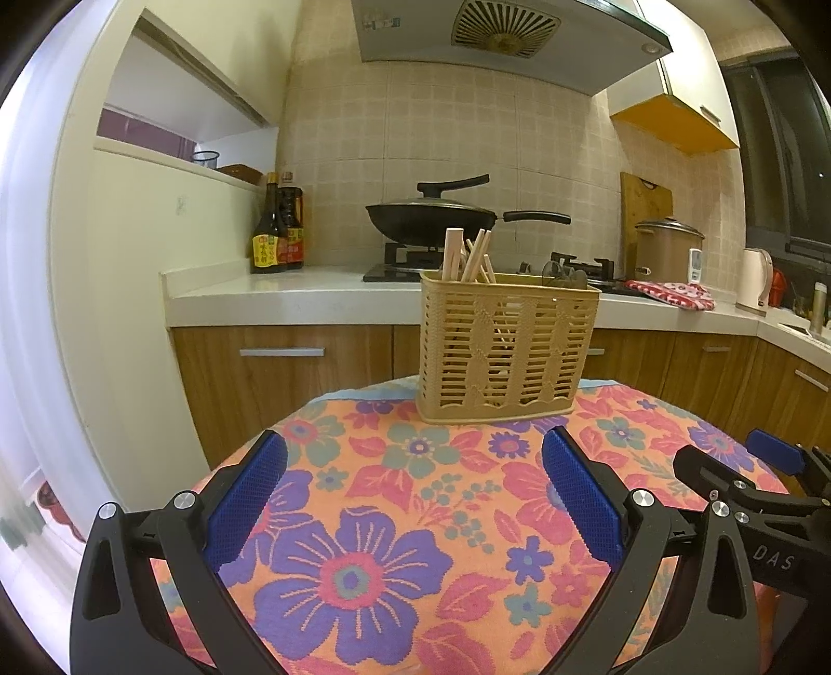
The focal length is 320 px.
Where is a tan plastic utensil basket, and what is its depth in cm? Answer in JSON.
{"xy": [503, 348], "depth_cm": 29.9}
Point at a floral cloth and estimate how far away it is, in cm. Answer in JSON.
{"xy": [402, 542], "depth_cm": 18.0}
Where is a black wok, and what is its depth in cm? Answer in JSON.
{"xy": [416, 221], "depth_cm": 62.8}
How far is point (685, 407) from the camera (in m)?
0.589
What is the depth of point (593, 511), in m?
0.070
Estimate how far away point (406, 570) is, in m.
0.159
